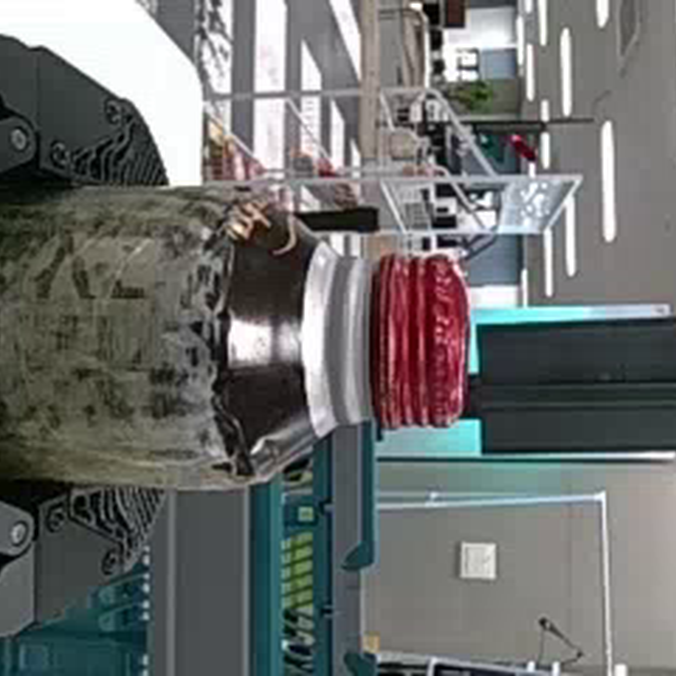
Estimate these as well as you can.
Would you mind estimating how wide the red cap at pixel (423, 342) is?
about 0.8 inches
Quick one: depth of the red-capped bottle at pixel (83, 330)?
about 4.6 inches
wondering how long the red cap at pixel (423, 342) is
about 1.6 inches
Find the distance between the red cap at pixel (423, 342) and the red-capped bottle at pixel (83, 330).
about 2.7 inches
